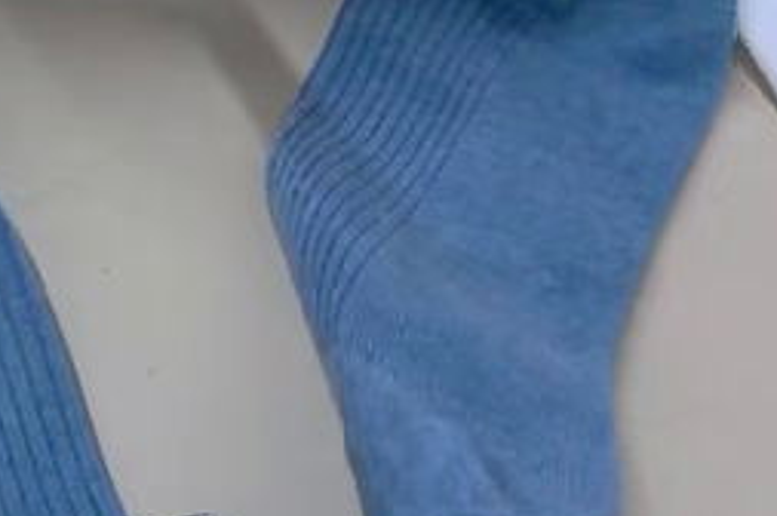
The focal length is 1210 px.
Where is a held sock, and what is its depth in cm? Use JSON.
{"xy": [495, 222], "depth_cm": 22.6}
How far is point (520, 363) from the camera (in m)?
0.208
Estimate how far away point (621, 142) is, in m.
0.243
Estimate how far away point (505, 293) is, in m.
0.217
